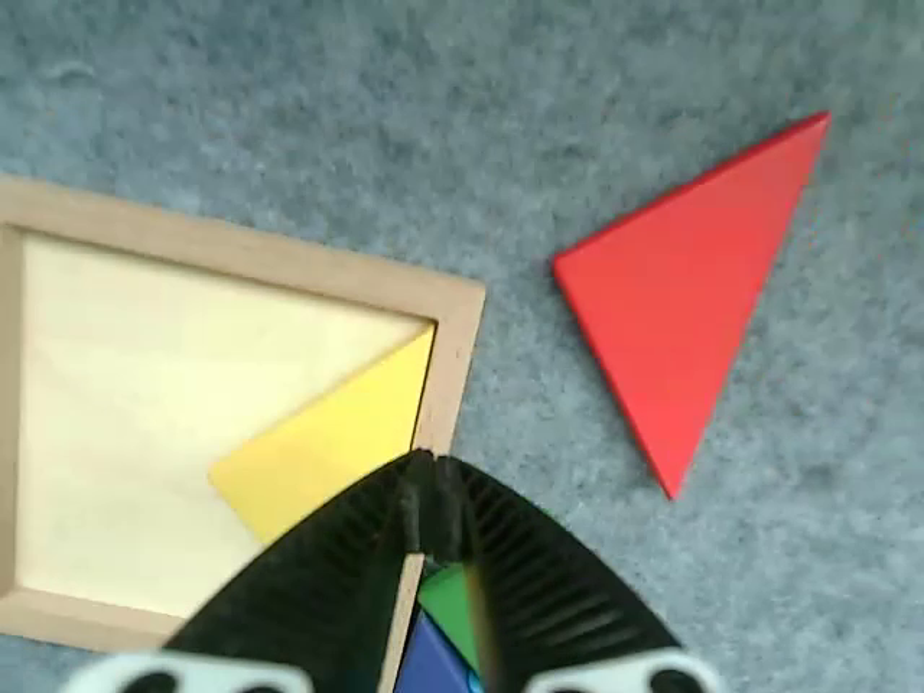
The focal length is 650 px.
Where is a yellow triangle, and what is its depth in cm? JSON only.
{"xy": [325, 439], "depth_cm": 16.2}
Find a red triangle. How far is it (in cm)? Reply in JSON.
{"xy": [695, 282], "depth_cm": 14.9}
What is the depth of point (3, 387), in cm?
16.5
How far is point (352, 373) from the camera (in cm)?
16.4
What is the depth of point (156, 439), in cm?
17.0
